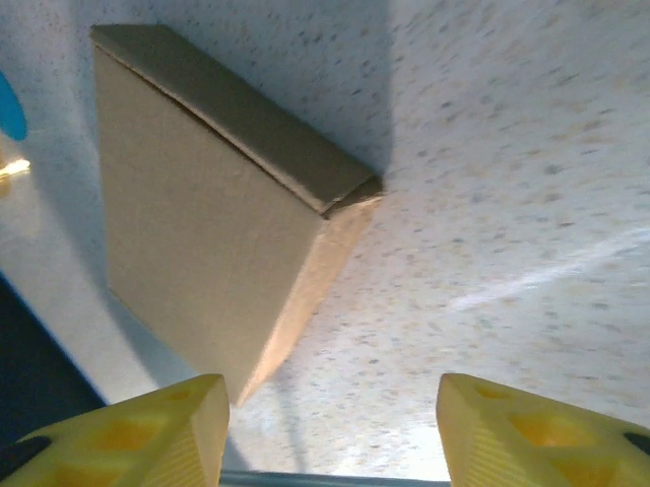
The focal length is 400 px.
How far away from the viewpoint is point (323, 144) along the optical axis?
0.578ft

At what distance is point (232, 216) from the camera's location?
0.594 ft

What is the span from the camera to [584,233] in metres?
0.143

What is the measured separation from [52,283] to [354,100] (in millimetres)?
536

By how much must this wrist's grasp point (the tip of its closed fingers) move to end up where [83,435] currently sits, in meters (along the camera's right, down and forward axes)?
(-0.042, -0.003, -0.028)

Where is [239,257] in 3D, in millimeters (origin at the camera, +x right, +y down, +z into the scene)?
(-42, 5, 193)

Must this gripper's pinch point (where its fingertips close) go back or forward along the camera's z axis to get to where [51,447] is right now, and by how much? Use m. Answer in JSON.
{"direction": "back", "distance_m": 0.032}

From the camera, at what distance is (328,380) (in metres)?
0.277

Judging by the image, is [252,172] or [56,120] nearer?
[252,172]

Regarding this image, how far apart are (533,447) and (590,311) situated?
11.9 centimetres

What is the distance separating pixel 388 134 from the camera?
0.546ft

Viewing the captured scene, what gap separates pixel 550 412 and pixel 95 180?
35.4 cm

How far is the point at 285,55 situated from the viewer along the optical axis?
0.175 metres

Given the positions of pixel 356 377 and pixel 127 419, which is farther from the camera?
pixel 356 377

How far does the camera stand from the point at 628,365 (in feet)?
0.512

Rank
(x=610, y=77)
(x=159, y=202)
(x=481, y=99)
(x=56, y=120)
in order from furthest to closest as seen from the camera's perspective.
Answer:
(x=56, y=120)
(x=159, y=202)
(x=481, y=99)
(x=610, y=77)

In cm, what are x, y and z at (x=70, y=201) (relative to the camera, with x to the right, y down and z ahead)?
(-24.2, -4.4, 37.3)

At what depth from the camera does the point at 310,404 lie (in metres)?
0.305

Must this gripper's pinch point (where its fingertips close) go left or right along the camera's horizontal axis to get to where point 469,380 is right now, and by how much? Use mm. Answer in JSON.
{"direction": "right", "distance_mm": 29}

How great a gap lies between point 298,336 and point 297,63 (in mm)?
166

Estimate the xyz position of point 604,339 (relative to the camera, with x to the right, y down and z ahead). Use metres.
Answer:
(0.111, 0.037, 0.156)

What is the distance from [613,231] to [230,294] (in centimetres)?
17.2

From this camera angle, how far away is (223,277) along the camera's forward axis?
0.209 m

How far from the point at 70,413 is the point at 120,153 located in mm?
686

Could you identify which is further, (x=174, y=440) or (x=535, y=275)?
(x=535, y=275)

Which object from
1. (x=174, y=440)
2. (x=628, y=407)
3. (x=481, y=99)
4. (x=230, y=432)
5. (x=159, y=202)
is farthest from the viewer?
(x=230, y=432)

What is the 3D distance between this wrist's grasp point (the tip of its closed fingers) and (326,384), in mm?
196
